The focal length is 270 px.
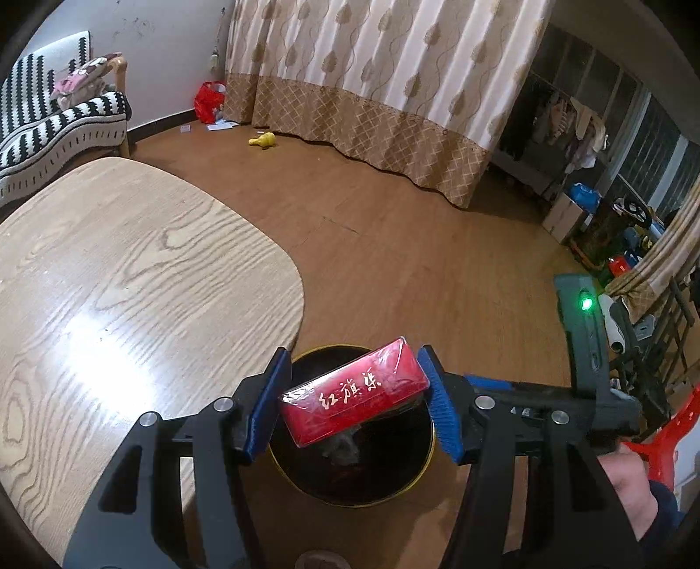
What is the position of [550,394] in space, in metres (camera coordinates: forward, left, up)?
(0.106, -0.108, -0.060)

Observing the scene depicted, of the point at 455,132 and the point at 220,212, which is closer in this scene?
the point at 220,212

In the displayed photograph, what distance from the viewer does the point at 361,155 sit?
1548 mm

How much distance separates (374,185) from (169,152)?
1.256 metres

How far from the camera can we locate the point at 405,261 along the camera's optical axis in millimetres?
1008

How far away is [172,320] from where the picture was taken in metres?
0.158

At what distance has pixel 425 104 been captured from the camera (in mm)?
1220

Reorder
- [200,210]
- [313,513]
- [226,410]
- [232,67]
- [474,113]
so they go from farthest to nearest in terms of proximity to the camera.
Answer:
[232,67], [474,113], [313,513], [200,210], [226,410]

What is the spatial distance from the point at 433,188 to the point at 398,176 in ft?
0.772

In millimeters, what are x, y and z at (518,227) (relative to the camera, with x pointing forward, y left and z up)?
(1651, -1224, 418)

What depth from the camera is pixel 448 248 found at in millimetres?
1158

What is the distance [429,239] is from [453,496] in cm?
101.0

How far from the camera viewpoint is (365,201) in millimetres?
1243

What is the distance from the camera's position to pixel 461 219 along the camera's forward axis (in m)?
1.413

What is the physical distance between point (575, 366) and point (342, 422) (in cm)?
13.8

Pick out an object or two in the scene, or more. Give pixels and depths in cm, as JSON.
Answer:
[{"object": "glossy red carton", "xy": [354, 396], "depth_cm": 9.3}]

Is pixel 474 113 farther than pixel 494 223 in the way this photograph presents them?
No

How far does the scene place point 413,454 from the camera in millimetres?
345
